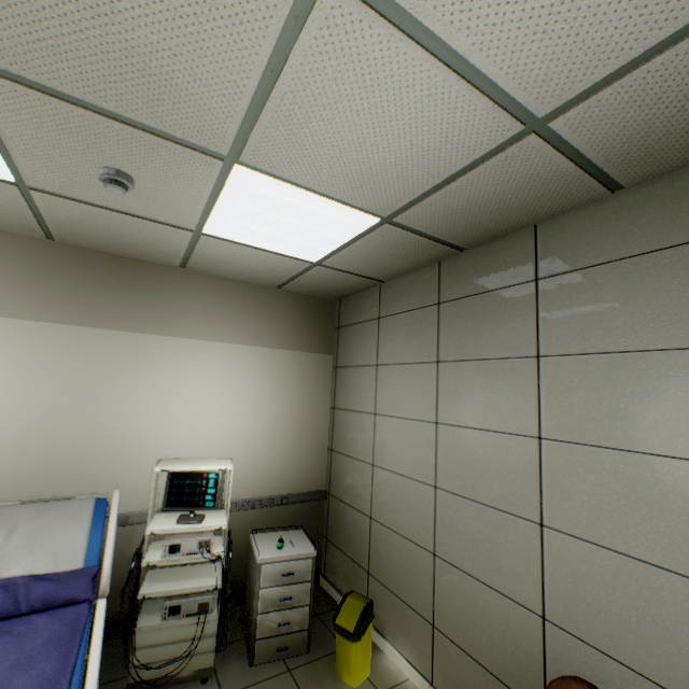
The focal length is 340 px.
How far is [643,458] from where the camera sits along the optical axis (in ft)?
5.36

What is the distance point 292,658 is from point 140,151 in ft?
12.2

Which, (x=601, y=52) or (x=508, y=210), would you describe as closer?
(x=601, y=52)

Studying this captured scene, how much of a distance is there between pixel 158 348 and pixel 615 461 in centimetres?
354

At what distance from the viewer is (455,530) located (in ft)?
8.11

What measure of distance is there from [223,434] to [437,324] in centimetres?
238

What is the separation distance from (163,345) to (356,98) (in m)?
2.83

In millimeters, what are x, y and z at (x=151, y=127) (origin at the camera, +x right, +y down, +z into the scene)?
(-882, -991, 1573)

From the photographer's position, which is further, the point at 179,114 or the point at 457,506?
the point at 457,506

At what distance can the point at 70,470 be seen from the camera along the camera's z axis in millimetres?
2863

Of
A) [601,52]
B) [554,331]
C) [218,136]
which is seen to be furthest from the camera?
[554,331]

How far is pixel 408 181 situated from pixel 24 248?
3138 mm

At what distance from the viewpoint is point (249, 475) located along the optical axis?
3621mm

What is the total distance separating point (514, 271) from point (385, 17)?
170 centimetres

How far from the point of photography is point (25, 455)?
107 inches

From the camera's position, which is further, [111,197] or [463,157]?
[111,197]

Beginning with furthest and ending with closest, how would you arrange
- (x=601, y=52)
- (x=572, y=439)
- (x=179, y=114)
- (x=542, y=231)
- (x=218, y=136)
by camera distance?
(x=542, y=231), (x=572, y=439), (x=218, y=136), (x=179, y=114), (x=601, y=52)

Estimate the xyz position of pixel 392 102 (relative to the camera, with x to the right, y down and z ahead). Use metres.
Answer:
(0.19, -0.95, 1.36)

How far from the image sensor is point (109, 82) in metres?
1.33

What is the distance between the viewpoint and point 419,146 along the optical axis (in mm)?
1588

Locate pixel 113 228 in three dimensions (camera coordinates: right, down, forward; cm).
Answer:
(-175, -88, 262)

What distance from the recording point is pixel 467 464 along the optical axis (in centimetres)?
245

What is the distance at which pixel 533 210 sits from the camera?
2.06 metres
